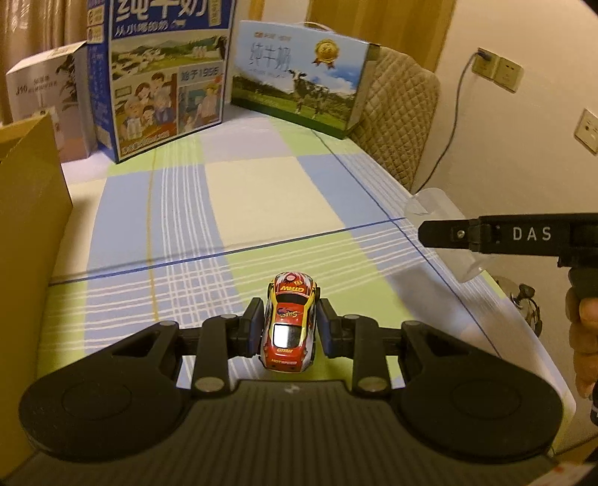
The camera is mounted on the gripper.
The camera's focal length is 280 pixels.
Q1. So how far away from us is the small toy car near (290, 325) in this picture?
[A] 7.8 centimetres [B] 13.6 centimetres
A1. B

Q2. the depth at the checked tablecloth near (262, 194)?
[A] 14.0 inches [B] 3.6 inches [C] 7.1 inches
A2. A

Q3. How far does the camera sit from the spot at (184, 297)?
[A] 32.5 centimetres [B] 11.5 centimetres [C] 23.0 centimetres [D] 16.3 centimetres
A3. C

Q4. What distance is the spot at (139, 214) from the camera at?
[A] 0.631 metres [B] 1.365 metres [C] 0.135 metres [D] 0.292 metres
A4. D

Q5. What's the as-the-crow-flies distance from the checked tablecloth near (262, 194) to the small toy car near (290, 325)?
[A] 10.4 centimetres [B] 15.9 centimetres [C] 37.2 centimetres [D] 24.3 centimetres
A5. D

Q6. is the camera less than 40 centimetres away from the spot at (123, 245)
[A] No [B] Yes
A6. B

